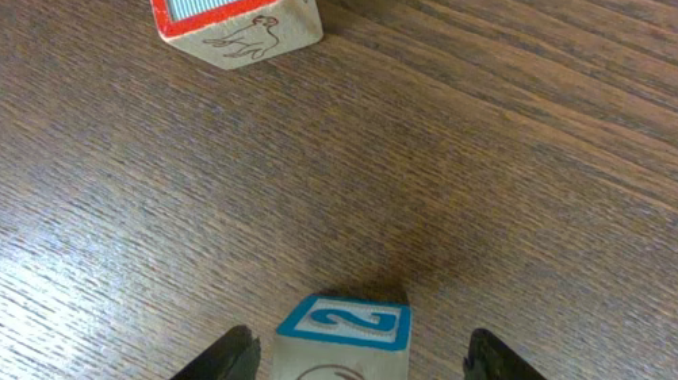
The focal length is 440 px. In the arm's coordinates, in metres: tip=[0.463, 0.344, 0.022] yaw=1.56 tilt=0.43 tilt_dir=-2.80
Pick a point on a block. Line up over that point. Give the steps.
Block: at (343, 337)
Where the gripper would land: (357, 350)
Gap right in the image: about -0.003 m
Gap up in the image: about 0.003 m
Image right, in the arm's axes = (cos(yaw), sin(yaw)) = (cos(1.56), sin(1.56)) = (0.011, 1.000)
Image up, in the arm's axes = (-sin(yaw), cos(yaw)) = (-1.000, 0.011)
Move = gap right * image right + gap up * image up = -0.003 * (0.011, 1.000) + 0.003 * (-1.000, 0.011) = (-0.003, -0.003) m
Target = tip + move = (0.463, 0.344) + (-0.003, -0.003) = (0.460, 0.341) m
Length of the move = sqrt((-0.003)^2 + (-0.003)^2) = 0.004 m
Lined up already (within 0.02 m)? 0.004 < 0.02, so yes
